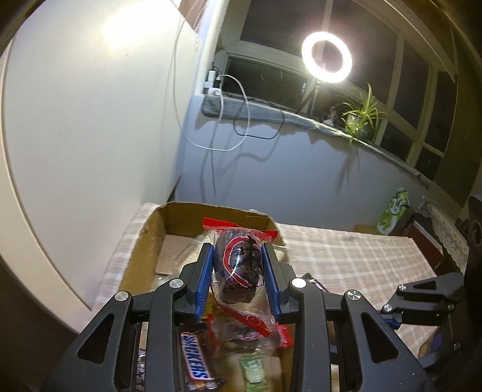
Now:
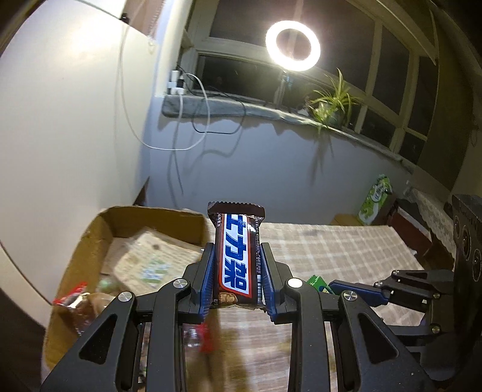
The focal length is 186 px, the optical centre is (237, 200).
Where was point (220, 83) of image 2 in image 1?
[247, 86]
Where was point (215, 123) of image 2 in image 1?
[254, 127]
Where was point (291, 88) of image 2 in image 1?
[317, 97]
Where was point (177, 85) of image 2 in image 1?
[213, 85]
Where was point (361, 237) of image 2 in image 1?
[387, 245]
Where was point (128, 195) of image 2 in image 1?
[164, 192]
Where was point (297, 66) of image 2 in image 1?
[330, 78]
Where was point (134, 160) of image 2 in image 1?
[172, 156]
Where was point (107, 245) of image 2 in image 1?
[160, 242]
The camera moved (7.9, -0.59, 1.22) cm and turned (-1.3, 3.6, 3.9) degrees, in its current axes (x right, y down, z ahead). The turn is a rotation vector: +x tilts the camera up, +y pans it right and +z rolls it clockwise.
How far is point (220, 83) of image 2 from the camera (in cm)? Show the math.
Match in image 1: (247, 86)
Lens distortion: too large to triangulate
Depth ≈ 116.3 cm
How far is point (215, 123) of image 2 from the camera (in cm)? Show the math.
Match in image 1: (254, 127)
Lens distortion: too large to triangulate
Depth ≈ 61.7 cm
